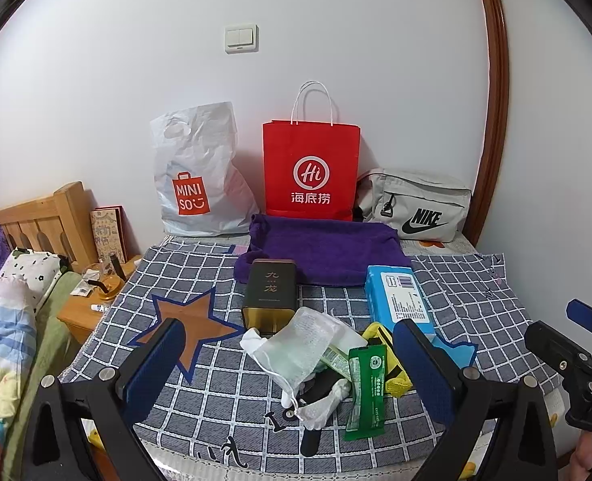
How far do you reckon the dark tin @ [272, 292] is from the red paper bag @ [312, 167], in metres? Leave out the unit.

0.333

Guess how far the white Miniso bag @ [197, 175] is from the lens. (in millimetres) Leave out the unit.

488

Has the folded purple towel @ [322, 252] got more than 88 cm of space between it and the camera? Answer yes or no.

no

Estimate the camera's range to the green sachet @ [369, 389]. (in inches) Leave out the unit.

9.8

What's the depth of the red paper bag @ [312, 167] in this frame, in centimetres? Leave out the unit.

56.9

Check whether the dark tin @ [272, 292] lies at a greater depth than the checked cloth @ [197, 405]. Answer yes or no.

yes

